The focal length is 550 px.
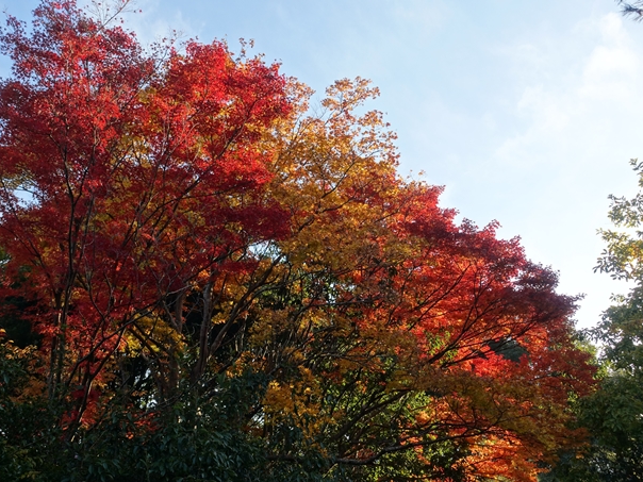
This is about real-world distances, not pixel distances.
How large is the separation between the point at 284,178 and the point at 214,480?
18.4 feet

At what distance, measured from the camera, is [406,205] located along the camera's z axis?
11478mm

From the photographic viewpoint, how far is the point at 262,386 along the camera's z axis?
7840 mm

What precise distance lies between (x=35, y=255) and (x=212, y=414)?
14.3ft

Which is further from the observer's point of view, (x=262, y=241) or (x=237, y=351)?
(x=237, y=351)

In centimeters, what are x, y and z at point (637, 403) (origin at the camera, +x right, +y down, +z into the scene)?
(619, 319, 1091)

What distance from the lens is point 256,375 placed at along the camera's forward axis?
7.76m

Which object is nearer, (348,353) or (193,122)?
(193,122)

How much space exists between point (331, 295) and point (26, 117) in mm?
6672

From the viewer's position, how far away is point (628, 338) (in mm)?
11627

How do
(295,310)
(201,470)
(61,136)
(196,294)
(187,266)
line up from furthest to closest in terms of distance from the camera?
(196,294)
(295,310)
(187,266)
(61,136)
(201,470)

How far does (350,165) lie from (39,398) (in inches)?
244

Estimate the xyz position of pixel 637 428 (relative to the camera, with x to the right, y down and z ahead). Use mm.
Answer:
(6248, 3711, 11021)

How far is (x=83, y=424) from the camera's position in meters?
9.17

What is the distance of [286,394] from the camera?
8965 mm

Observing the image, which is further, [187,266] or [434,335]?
[434,335]

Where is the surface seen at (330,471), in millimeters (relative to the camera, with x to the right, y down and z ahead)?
(153, 3930, 9335)

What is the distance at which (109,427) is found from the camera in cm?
635

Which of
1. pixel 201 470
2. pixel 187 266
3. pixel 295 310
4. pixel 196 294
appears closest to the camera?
pixel 201 470

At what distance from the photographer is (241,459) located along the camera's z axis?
659cm

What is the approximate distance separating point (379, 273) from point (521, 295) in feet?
9.21

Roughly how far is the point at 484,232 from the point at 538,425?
146 inches

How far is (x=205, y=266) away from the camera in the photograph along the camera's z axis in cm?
902
